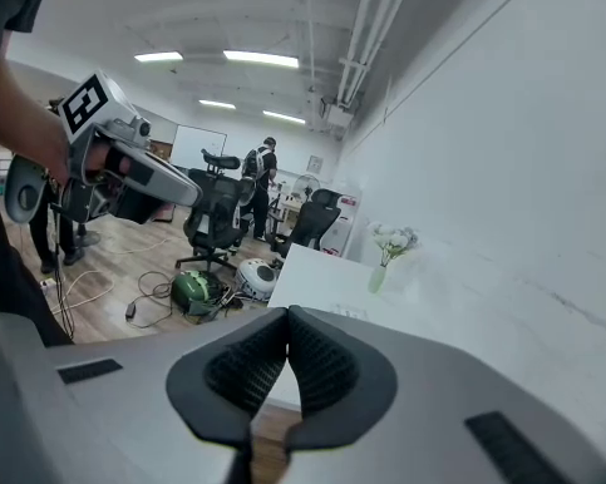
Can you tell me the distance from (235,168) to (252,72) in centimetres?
327.4

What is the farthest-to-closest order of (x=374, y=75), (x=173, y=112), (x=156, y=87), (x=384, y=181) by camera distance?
(x=173, y=112), (x=156, y=87), (x=374, y=75), (x=384, y=181)

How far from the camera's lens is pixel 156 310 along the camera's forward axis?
119.5 centimetres

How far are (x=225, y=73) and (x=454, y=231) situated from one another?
4.938m

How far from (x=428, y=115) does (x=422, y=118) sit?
0.307 ft

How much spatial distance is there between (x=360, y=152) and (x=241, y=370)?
3.361 m

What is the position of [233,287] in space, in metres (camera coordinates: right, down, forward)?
(-0.697, 0.483, 1.868)

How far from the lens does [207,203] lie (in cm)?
156.8

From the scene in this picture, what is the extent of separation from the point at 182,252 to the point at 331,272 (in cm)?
195.0

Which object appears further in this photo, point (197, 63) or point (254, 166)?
point (197, 63)

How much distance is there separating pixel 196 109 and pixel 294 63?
3.968 metres

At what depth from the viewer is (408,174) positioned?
1.199m

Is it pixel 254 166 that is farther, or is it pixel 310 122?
pixel 310 122

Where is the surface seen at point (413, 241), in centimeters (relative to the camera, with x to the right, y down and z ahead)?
(47.3, 0.7, 76.8)

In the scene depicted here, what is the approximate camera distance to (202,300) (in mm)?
1331

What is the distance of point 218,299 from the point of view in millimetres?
1502

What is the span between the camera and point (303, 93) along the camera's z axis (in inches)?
139.46

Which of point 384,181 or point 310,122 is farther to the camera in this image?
point 310,122

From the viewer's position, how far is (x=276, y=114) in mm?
4383

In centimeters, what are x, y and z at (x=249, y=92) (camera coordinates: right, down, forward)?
(-135.0, -386.0, 384.8)

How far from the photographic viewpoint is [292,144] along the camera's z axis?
4712mm

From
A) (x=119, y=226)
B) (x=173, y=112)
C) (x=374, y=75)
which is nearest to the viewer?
(x=119, y=226)

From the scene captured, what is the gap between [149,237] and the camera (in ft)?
6.750
